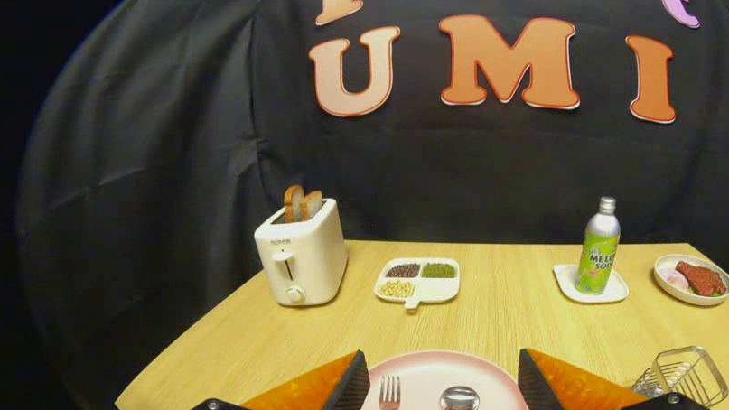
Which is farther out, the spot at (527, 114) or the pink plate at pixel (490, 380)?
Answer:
the spot at (527, 114)
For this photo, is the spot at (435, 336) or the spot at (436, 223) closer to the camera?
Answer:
the spot at (435, 336)
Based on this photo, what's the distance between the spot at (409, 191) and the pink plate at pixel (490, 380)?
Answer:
59.8 cm
